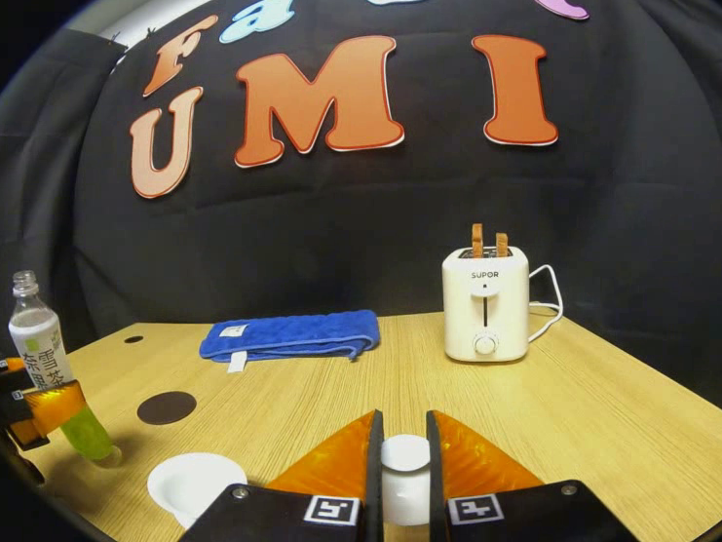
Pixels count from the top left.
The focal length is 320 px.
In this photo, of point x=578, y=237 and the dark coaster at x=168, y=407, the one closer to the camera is the dark coaster at x=168, y=407.
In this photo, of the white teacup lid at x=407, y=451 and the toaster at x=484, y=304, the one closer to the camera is the white teacup lid.
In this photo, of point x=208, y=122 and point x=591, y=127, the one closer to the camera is point x=591, y=127.
